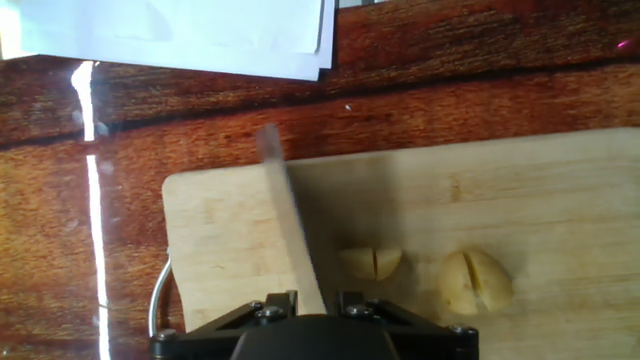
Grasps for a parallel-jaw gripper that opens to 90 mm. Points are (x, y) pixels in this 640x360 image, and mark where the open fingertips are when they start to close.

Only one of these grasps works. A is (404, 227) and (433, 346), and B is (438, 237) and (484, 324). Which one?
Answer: B

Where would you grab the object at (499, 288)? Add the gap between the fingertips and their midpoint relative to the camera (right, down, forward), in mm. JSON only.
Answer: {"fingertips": [[429, 309], [506, 247]], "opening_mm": 66, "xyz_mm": [97, 69, 304]}

